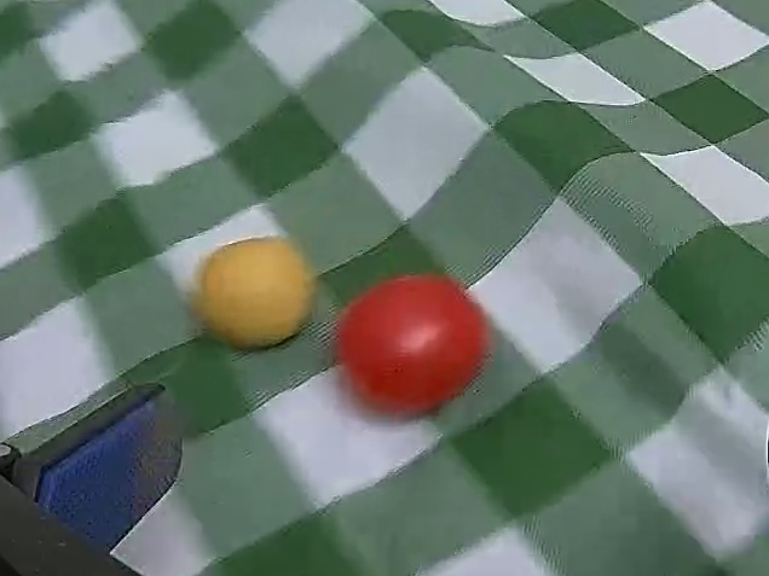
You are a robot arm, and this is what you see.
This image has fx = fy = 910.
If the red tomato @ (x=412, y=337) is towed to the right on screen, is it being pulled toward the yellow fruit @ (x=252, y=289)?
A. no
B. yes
A.

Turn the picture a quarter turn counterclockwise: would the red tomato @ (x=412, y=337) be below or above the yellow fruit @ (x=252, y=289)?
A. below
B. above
B.

